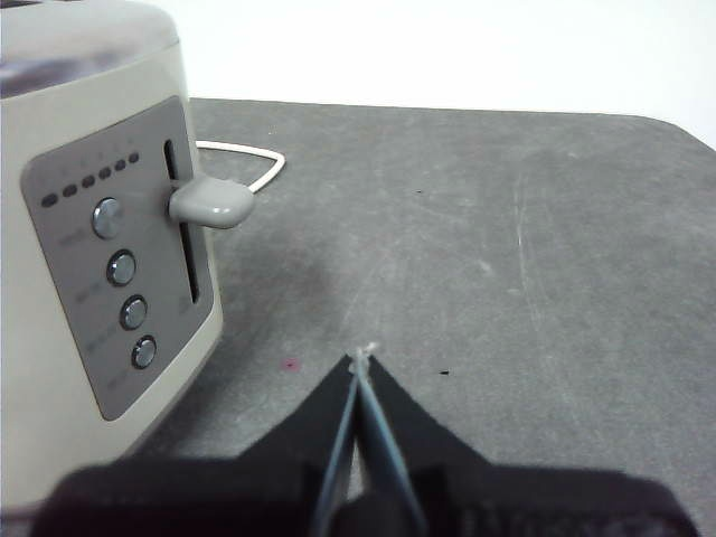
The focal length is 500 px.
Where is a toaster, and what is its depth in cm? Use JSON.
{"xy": [113, 304], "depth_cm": 18.5}
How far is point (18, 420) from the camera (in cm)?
15.5
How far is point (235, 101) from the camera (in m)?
0.718
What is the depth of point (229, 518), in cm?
5.3
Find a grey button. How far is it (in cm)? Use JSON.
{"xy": [145, 347], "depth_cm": 20.8}
